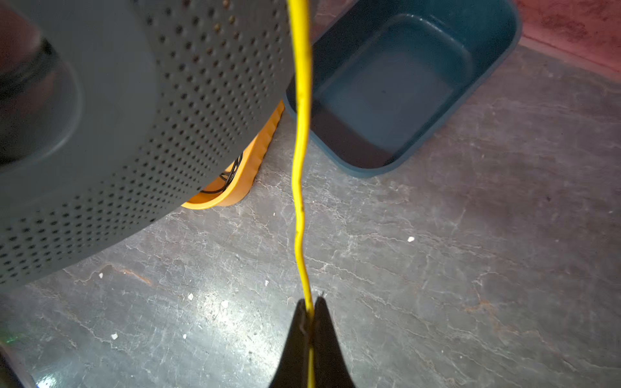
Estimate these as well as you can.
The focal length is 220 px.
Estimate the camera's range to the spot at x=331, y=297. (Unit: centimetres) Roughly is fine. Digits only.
26
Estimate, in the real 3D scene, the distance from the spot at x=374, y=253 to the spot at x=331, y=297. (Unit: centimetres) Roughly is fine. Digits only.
7
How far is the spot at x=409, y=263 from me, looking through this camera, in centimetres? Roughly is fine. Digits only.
25
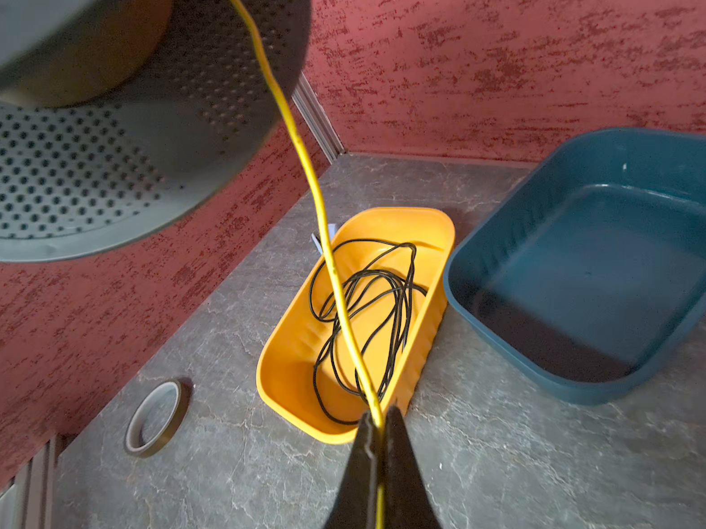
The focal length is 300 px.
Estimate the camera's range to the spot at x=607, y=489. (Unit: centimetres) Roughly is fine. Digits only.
20
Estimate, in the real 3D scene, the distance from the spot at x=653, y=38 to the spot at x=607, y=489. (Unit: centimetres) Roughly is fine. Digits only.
35
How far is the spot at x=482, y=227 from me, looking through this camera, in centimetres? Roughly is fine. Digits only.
29
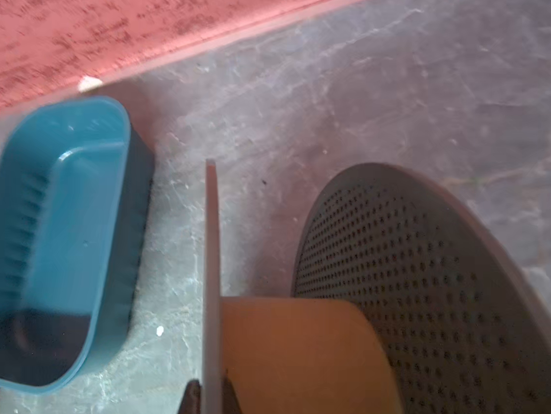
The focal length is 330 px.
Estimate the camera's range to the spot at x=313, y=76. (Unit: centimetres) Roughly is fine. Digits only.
33
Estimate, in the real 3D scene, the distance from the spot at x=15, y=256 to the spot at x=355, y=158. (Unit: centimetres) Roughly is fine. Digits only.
35
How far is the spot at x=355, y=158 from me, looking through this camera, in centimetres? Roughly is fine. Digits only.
30
